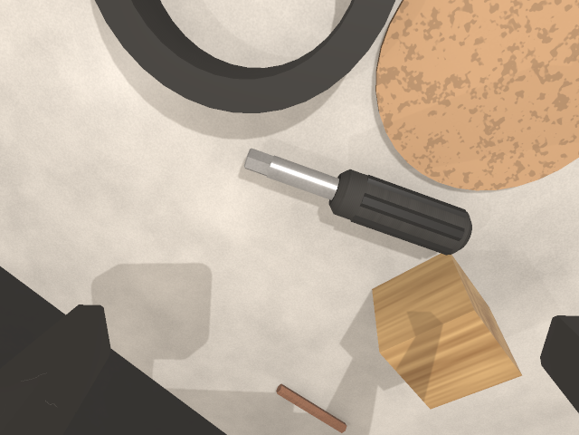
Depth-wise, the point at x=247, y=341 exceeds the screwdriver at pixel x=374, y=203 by 7.2 centimetres.
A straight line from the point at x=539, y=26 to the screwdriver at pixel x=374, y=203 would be 8.1 centimetres long.
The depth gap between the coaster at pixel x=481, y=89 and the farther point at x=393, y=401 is 9.2 centimetres.
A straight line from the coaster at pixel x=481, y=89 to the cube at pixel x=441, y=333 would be 9.3 centimetres long.
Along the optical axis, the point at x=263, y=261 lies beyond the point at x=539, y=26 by 6.4 centimetres.
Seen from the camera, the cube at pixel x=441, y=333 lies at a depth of 15.9 centimetres.
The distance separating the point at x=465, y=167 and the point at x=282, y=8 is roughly 9.4 centimetres.
